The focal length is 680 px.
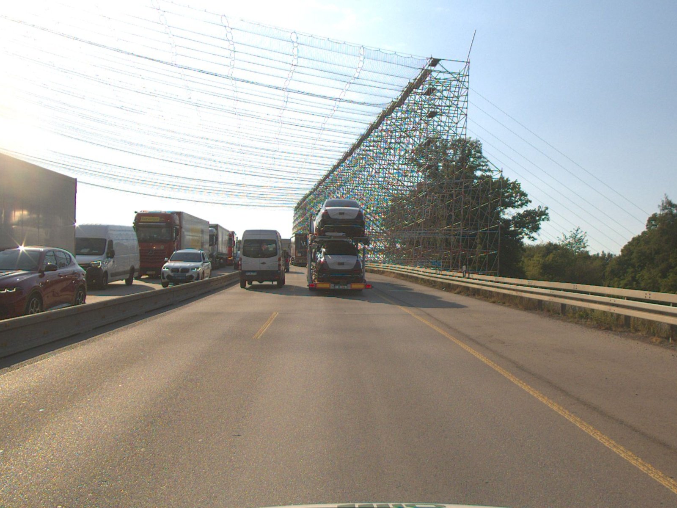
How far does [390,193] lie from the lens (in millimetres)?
70423

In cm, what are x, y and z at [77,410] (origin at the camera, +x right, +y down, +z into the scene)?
(-252, 144, 667)

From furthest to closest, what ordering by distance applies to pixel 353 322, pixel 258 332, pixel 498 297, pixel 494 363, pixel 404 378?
pixel 498 297, pixel 353 322, pixel 258 332, pixel 494 363, pixel 404 378

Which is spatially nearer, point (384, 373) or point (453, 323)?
point (384, 373)

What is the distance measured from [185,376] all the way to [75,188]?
1743cm

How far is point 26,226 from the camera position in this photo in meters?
20.2

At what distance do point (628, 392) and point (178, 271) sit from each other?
86.2 feet

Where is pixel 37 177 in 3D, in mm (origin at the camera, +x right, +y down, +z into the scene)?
(-9070, -2194, 20833)

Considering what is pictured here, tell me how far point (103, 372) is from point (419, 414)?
446 cm

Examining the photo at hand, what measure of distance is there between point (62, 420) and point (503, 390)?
4.69 metres

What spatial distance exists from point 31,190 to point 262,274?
1211 cm

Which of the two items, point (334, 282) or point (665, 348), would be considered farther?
point (334, 282)

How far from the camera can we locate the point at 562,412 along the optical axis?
22.2ft

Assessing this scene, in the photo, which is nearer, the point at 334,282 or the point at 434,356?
the point at 434,356

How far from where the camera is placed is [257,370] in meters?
9.06

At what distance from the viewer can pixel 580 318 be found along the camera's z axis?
55.0ft

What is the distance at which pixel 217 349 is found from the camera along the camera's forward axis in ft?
36.3

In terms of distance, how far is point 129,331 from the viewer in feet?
45.4

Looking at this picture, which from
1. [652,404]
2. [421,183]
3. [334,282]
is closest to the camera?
[652,404]

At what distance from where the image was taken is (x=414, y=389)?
25.9 ft

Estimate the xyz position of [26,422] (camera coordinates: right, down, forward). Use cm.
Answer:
(-280, 144, 622)

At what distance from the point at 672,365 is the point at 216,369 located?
6460 mm

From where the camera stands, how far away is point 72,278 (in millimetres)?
15729
